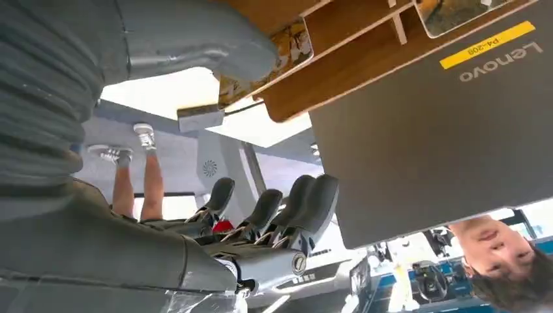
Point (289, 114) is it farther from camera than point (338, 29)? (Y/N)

Y

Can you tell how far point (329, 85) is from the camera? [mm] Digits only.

191

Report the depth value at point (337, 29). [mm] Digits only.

164

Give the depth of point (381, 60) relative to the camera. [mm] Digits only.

175

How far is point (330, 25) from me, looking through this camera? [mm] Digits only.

168

